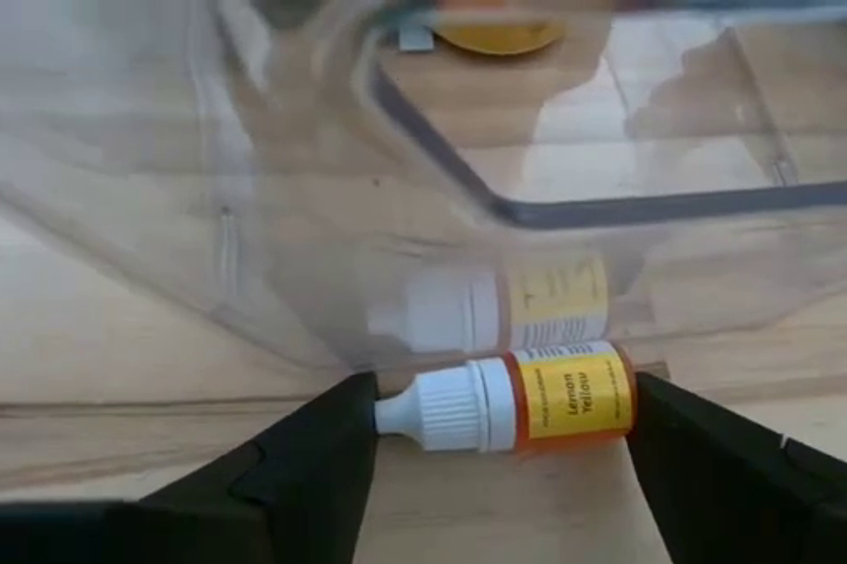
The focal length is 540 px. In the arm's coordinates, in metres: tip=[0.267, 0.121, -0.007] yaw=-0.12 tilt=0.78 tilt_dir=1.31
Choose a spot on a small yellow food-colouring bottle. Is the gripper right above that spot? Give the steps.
Small yellow food-colouring bottle: pixel (543, 402)
Going straight down, the gripper lands at: (504, 400)
Error right in the picture ≈ 0.004 m
Error up in the picture ≈ -0.003 m
Picture right, in the arm's axes = (cos(yaw), sin(yaw)) = (cos(-0.12), sin(-0.12)) = (0.993, -0.120)
Picture up, in the arm's axes = (-sin(yaw), cos(yaw)) = (0.120, 0.993)
Move = error right · picture right + error up · picture up = 0.004 · (0.993, -0.120) + (-0.003) · (0.120, 0.993) = (0.004, -0.003) m
New position = tip + move = (0.267, 0.121) + (0.004, -0.003) = (0.271, 0.118) m
Length of the move = √(0.004² + (-0.003)²) = 0.005 m
Lined up (within 0.02 m)? 0.005 < 0.02, so yes
